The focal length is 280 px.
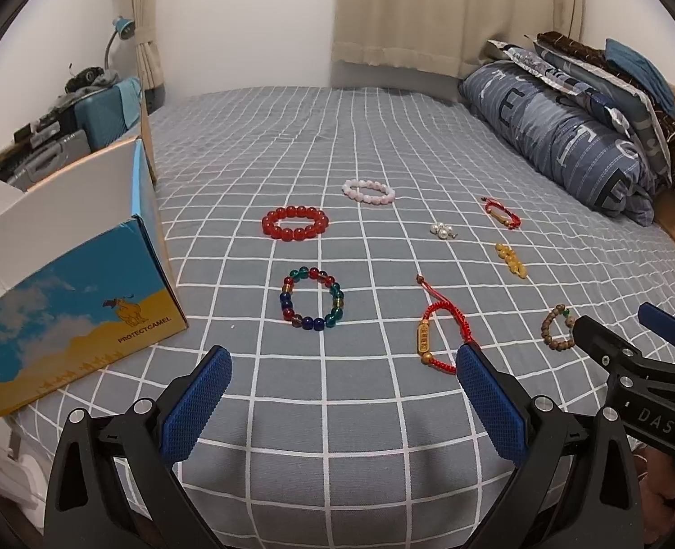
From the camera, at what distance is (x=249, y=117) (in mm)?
793

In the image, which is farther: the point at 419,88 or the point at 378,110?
the point at 419,88

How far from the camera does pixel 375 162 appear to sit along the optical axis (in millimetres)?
515

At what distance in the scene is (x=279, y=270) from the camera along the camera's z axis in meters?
0.267

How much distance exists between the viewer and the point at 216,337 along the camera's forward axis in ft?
0.688

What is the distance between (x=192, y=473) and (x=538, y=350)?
0.973 feet

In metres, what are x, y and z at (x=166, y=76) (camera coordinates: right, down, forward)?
(-0.838, -0.955, 0.893)

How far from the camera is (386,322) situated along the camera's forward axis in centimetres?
22.7

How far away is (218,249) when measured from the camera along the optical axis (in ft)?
0.937

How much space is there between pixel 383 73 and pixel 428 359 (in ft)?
4.021

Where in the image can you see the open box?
(82,292)

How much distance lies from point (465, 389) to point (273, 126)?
0.817 meters

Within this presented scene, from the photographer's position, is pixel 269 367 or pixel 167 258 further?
pixel 167 258

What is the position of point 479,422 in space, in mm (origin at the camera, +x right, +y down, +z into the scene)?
(98, 104, 155)

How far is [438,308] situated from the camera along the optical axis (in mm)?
238

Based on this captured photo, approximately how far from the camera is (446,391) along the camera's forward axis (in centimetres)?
17.6

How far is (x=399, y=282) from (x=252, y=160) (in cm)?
41.0

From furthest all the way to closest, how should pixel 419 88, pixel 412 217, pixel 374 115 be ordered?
pixel 419 88 → pixel 374 115 → pixel 412 217
